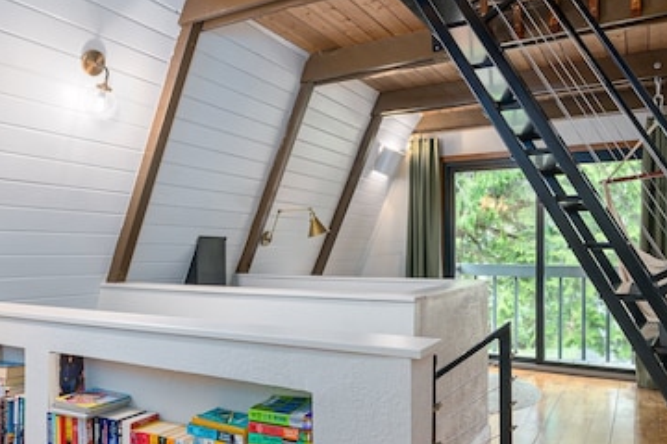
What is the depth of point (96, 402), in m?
1.789
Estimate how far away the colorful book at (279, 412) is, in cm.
143.9
